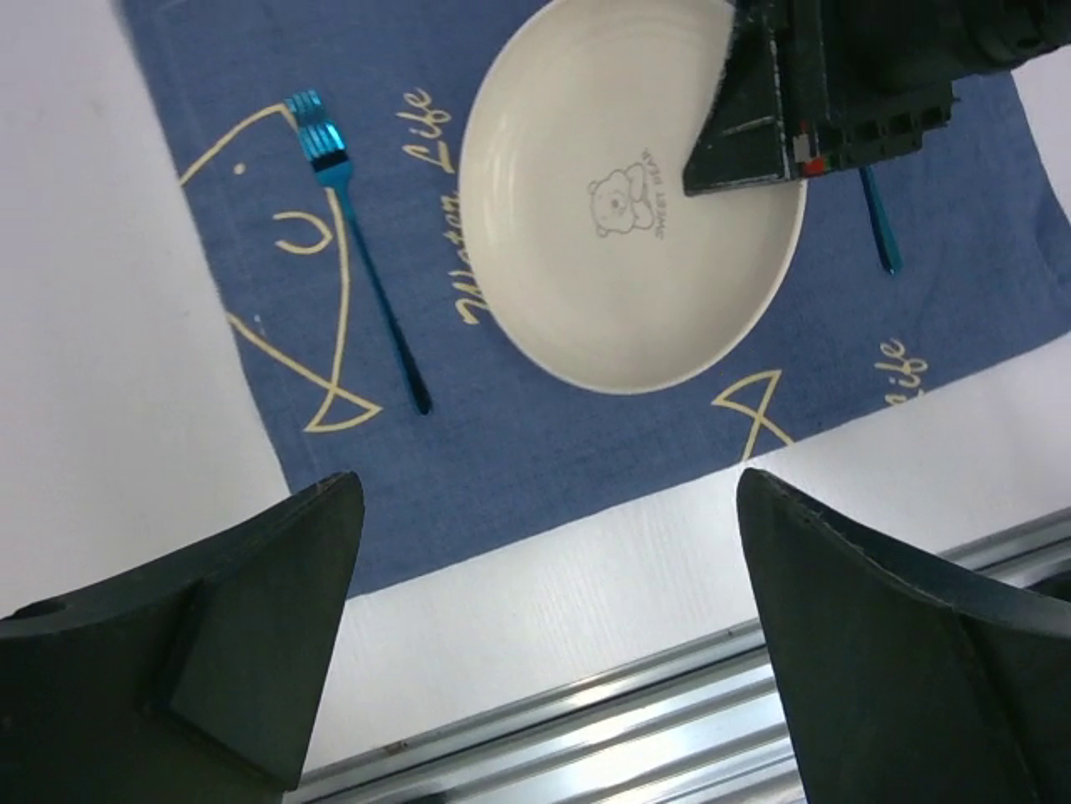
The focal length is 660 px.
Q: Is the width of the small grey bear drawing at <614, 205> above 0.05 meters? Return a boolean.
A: false
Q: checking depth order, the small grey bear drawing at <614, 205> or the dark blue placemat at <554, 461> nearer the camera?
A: the small grey bear drawing
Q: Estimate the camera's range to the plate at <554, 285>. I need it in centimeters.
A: 37.9 centimeters
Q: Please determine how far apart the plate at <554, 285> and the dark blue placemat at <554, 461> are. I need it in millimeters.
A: 112 millimeters
